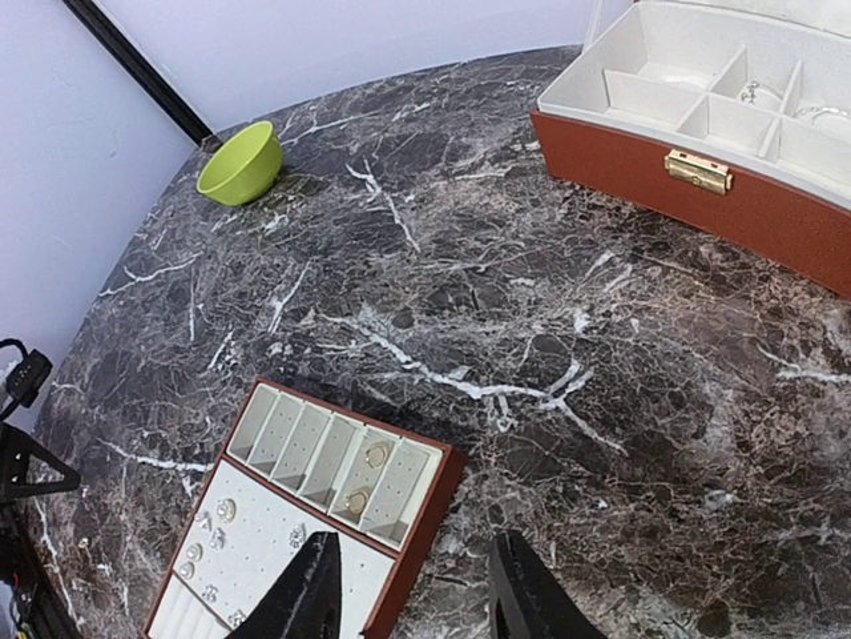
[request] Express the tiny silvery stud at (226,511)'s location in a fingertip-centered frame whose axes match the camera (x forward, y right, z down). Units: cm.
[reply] 15.3, -11.5, 6.5
